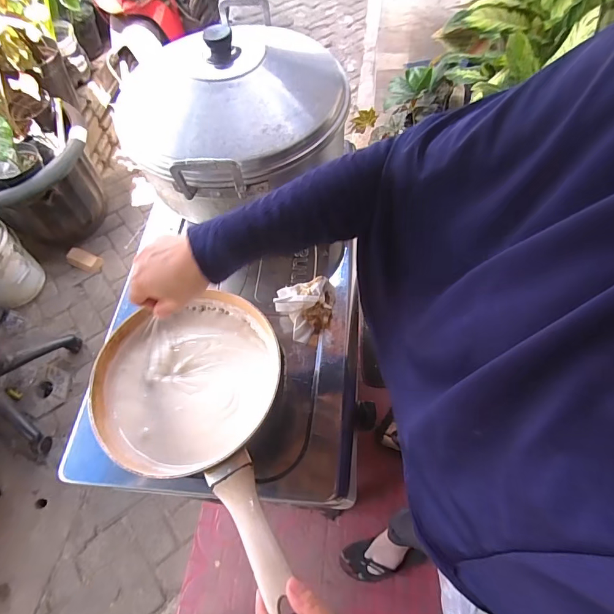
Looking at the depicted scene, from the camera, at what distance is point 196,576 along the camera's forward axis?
1071 millimetres

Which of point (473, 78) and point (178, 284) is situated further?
point (473, 78)

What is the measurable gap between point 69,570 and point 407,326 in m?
1.379

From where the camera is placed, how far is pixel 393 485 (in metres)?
1.155

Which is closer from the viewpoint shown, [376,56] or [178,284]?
[178,284]

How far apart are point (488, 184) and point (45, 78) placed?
1.968 meters

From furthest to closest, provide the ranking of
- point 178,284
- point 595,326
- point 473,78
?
point 473,78 > point 178,284 > point 595,326

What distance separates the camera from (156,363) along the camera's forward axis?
0.515m

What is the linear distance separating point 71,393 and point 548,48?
5.950 feet

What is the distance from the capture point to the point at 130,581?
1.153 metres

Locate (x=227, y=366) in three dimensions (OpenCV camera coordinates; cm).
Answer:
(-10.6, 8.0, 51.6)

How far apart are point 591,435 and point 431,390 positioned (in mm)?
147

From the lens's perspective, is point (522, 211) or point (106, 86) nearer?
point (522, 211)

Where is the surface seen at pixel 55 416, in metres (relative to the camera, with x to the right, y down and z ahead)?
(-0.894, 0.389, 1.377)

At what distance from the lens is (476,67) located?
1208mm

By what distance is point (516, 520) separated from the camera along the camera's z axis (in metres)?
0.210

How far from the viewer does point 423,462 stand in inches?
13.06

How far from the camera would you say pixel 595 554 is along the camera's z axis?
0.170 meters

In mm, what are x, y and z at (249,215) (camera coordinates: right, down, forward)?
(-54, -86, 364)

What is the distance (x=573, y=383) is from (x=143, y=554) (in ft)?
4.544

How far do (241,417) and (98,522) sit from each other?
43.18 inches

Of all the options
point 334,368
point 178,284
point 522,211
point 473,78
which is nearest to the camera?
point 522,211

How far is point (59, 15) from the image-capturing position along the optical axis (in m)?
1.693
